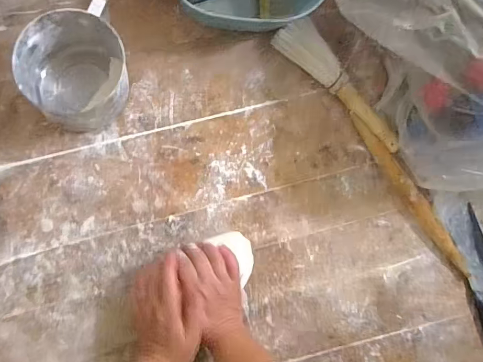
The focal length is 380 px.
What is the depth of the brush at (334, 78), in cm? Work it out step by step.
Edges: (296, 20), (393, 154)
Actual size across the line of sight ~ 25.2 cm
Size in the image = sqrt((393 - 296)**2 + (154 - 20)**2) = 165 px
Depth = focal length * actual size / size in the image = 380 * 25.2 / 165 = 58.0 cm
